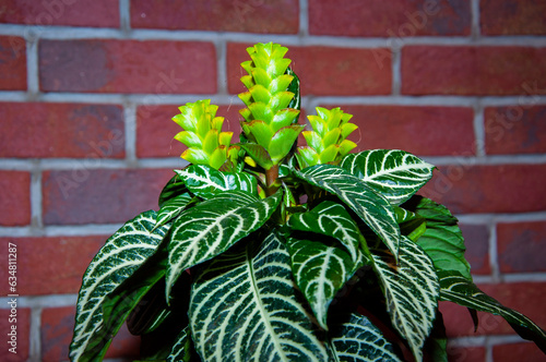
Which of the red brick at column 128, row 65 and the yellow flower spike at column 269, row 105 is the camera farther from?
the red brick
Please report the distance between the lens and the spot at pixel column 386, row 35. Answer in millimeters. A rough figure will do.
773 mm
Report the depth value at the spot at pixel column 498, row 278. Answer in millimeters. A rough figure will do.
803 mm
